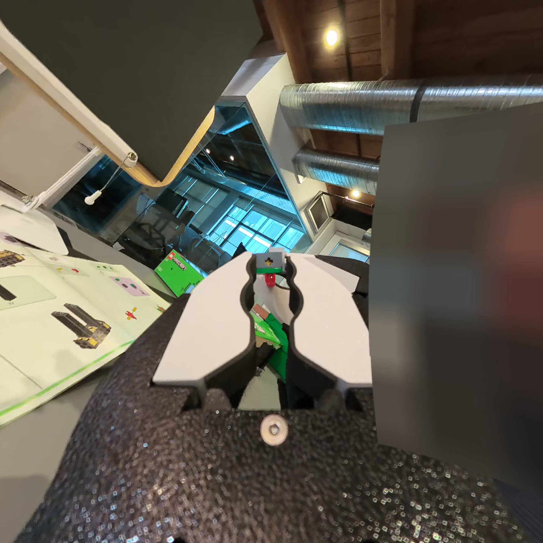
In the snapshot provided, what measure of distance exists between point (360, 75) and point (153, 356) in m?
3.547

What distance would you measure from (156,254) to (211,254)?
121.1 cm

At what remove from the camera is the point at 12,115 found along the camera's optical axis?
238.1 centimetres

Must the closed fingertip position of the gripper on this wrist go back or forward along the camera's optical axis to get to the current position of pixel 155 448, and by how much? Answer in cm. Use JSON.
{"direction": "back", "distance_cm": 9.8}

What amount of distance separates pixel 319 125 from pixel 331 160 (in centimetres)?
49.1

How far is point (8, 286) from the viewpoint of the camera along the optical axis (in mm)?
172

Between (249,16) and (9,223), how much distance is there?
0.581 meters

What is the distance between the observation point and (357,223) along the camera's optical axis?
14.770ft

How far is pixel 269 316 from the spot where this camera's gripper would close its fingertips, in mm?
553

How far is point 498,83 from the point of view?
5.085ft

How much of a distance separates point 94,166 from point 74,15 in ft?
11.912

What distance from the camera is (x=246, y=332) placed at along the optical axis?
77mm

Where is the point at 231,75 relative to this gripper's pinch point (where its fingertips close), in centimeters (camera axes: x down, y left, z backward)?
(-39.5, 8.2, -32.7)

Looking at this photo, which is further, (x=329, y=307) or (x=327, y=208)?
(x=327, y=208)

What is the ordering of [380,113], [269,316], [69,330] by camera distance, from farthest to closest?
1. [380,113]
2. [269,316]
3. [69,330]

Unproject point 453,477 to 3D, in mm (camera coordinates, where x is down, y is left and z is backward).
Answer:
(41, -36, -45)

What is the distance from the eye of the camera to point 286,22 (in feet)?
8.085

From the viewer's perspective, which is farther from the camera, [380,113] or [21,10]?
[380,113]

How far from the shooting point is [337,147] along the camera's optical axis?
3.730m

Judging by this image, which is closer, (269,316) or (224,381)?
(224,381)

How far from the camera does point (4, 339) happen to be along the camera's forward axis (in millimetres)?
141

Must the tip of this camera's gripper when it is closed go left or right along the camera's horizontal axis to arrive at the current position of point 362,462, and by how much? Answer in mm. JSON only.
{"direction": "right", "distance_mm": 18}

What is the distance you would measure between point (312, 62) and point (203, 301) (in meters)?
3.816

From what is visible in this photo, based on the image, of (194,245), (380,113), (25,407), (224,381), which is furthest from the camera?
(194,245)

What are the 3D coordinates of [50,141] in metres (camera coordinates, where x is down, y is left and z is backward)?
(-1.510, 2.562, -2.641)

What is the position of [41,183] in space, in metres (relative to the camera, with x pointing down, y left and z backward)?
(-1.061, 2.772, -2.744)

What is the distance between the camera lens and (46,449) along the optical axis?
0.368 feet
